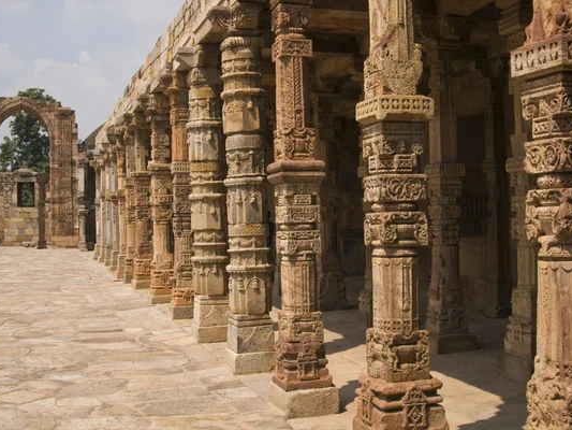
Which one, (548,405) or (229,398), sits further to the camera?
(229,398)

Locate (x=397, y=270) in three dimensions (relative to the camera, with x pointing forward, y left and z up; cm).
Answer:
(523, -84, -42)

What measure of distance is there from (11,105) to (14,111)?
2.76ft

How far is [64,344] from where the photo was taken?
10.5m

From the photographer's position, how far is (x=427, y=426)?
5264 mm

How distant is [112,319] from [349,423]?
7602 millimetres

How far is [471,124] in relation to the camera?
14.8 m

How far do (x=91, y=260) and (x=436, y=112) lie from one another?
73.6 ft

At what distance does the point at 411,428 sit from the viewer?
521 cm

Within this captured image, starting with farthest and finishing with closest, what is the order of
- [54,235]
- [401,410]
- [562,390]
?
[54,235] > [401,410] > [562,390]

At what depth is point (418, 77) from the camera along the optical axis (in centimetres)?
524

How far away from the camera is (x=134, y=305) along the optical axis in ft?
48.0

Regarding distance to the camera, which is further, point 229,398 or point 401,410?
point 229,398

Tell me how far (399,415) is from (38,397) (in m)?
4.25

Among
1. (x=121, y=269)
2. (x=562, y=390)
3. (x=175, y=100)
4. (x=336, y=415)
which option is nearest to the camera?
(x=562, y=390)

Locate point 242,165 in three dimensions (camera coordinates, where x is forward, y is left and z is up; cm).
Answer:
(870, 55, 63)

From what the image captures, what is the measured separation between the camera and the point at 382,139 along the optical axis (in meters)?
5.17

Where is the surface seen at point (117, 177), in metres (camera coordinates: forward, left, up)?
(22.85, 5.58, 1.23)

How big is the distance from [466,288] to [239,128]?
672cm

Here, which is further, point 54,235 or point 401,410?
point 54,235

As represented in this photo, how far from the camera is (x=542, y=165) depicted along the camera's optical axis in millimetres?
4033

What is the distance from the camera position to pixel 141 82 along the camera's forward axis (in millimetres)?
15938

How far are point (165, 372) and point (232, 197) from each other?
235cm
